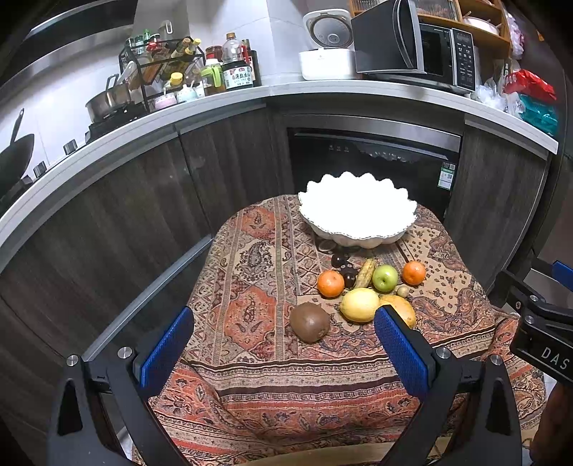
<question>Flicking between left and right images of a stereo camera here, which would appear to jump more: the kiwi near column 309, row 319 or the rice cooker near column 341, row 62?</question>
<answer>the kiwi</answer>
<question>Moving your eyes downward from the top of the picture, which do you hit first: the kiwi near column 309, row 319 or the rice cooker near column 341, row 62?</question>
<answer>the rice cooker</answer>
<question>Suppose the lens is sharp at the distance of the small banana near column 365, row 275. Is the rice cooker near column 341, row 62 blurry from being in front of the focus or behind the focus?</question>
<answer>behind the focus</answer>
